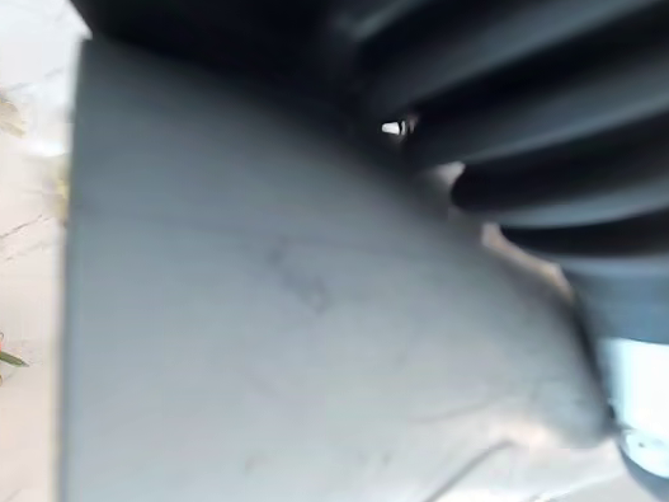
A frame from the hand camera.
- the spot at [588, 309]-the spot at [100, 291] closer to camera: the spot at [100, 291]
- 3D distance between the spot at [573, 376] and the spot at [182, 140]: 10 cm
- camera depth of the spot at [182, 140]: 6 cm
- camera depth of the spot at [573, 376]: 9 cm
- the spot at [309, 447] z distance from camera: 6 cm
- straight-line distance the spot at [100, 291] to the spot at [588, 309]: 9 cm
